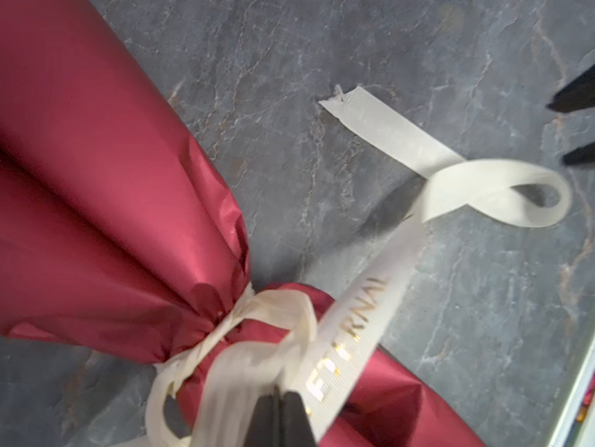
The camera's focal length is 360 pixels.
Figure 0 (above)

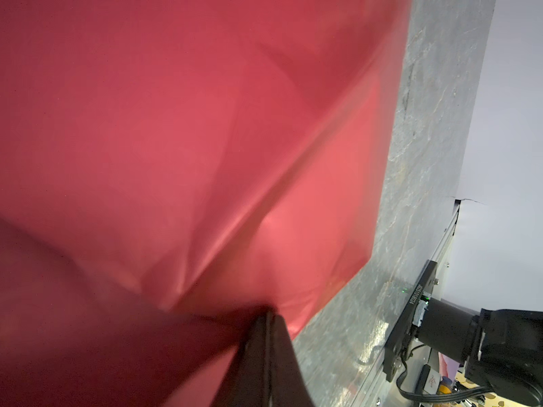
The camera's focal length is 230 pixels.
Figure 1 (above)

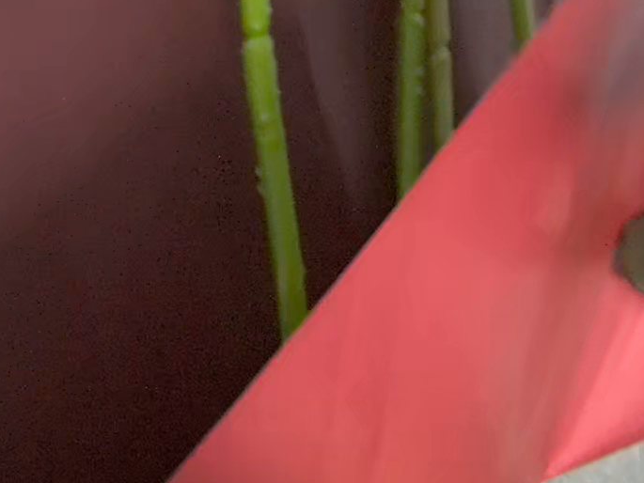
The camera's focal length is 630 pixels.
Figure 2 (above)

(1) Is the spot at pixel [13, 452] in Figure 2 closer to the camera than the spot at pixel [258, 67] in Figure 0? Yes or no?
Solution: yes
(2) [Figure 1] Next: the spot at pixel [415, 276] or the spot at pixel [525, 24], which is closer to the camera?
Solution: spot at pixel [415, 276]
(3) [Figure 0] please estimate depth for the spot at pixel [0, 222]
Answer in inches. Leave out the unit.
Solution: 4.5
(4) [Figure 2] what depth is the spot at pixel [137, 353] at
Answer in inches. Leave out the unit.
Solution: 4.6
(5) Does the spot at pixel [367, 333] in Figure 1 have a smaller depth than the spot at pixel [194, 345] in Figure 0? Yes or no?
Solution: no
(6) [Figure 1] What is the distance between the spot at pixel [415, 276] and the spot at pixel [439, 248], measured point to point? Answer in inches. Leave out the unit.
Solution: 5.9
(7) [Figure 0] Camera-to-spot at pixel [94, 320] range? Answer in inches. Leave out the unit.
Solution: 5.3
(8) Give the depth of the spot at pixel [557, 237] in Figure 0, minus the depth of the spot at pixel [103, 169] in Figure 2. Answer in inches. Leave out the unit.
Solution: 5.7
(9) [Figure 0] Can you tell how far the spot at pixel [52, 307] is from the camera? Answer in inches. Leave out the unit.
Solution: 4.9
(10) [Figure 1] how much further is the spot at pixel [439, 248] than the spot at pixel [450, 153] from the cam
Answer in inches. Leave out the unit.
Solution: 3.9
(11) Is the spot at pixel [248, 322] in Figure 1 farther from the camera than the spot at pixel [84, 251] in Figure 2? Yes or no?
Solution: no
